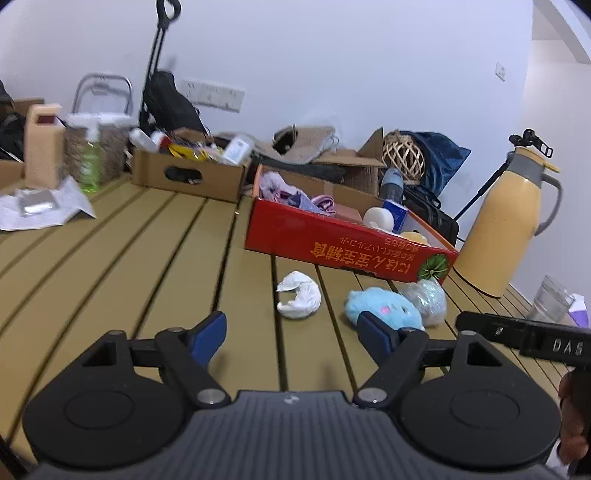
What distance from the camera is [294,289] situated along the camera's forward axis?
30.1 centimetres

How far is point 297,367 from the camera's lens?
0.210 metres

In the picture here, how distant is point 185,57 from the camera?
2.714ft

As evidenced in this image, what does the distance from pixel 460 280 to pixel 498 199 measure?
0.605 ft

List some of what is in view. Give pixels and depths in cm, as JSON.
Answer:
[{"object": "sock", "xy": [299, 295], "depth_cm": 27.8}]

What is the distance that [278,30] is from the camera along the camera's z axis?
32.45 inches

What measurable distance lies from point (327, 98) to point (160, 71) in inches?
25.05

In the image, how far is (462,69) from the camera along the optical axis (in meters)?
0.927

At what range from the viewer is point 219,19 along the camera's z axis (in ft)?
2.531

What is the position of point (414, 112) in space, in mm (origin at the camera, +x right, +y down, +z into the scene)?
(533, -593, 1019)

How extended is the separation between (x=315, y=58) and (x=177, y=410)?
115.2 cm

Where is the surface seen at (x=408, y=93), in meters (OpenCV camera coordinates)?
(0.496, -0.666, 0.978)

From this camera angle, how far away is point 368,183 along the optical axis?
743 mm

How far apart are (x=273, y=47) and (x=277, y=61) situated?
0.065 meters

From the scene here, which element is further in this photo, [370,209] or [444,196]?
[444,196]

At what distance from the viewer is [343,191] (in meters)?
0.560

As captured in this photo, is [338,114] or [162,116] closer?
[162,116]

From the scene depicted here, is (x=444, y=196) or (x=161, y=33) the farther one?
(x=444, y=196)
